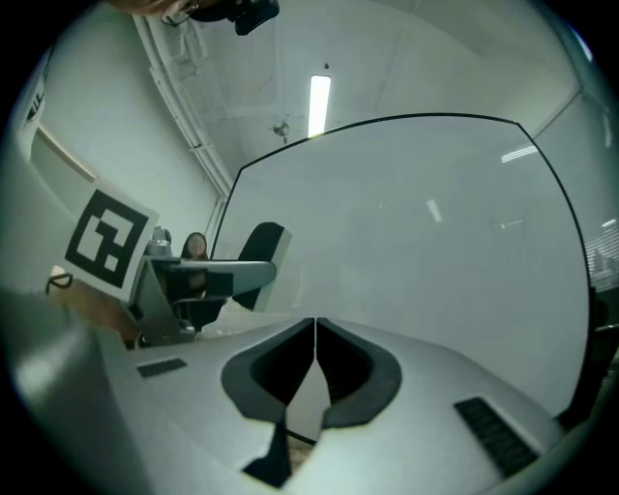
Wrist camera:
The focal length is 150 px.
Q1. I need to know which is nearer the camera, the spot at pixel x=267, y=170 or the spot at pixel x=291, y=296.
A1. The spot at pixel x=291, y=296 is closest.

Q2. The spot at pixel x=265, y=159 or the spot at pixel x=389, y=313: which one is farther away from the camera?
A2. That would be the spot at pixel x=265, y=159.

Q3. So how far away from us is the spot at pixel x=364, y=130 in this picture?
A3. About 36.0 cm.

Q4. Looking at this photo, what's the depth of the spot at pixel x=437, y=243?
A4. About 20.6 cm from the camera.

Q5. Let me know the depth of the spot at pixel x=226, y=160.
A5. The depth is 239.3 cm.

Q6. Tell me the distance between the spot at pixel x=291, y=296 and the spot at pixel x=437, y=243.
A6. Looks like 29.4 cm.

